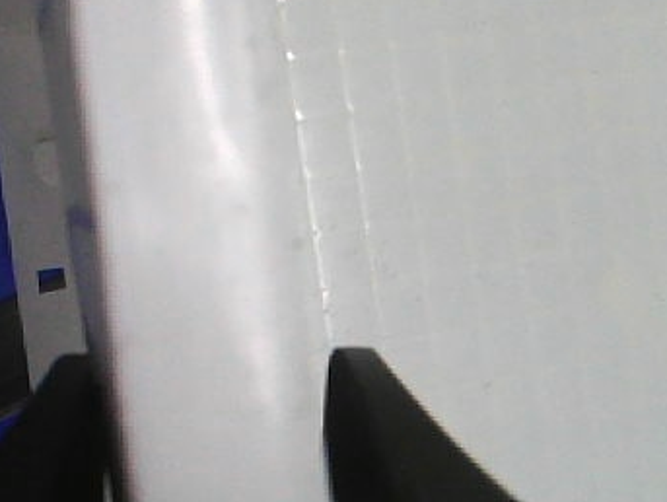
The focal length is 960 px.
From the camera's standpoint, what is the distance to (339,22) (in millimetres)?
304

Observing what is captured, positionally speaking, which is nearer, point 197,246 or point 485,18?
point 197,246

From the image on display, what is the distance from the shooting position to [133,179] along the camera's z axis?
0.084 meters

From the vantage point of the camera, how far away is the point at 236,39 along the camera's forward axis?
0.086 meters

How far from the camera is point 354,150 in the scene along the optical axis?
1.012 ft

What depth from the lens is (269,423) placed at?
0.086 m

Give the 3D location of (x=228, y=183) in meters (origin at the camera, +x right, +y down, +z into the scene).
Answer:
(-0.010, -0.006, 0.087)

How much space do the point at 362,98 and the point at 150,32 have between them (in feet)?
0.749

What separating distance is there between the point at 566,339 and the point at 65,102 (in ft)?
0.889

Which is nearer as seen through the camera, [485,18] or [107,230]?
[107,230]

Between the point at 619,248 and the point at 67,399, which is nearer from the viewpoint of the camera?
the point at 67,399

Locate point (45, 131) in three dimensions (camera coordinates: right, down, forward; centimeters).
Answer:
(-5.9, -2.4, 19.1)

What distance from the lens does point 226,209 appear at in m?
0.086

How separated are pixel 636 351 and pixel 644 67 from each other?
0.320 ft

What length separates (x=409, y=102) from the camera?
0.315 meters

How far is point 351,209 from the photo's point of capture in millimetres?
309

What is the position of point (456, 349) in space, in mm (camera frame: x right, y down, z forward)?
(39, 32, 323)

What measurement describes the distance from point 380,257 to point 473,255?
0.033m

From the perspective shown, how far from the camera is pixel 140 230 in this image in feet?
0.277

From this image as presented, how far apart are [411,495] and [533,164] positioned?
0.846 ft

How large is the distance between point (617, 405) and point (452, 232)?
0.083 m
